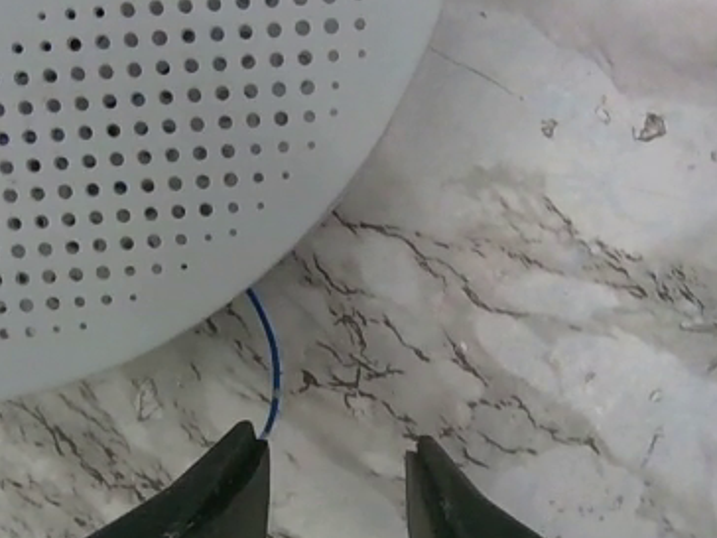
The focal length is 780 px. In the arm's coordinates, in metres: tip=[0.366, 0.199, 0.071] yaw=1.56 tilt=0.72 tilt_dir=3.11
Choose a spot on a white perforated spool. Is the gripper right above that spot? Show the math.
White perforated spool: at (158, 66)
Where the gripper would land: (340, 396)
Error right in the picture ≈ -0.027 m
Error up in the picture ≈ 0.069 m
Picture right, in the arm's axes = (cos(yaw), sin(yaw)) = (cos(1.56), sin(1.56)) = (0.011, 1.000)
Picture up, in the arm's axes = (-sin(yaw), cos(yaw)) = (-1.000, 0.011)
Move = error right × picture right + error up × picture up = -0.027 × (0.011, 1.000) + 0.069 × (-1.000, 0.011) = (-0.069, -0.026) m
Target = tip + move = (0.366, 0.199) + (-0.069, -0.026) = (0.297, 0.173) m
Length of the move = √((-0.069)² + (-0.026)²) = 0.074 m
Lined up (within 0.02 m)? 0.074 ≥ 0.02, so no
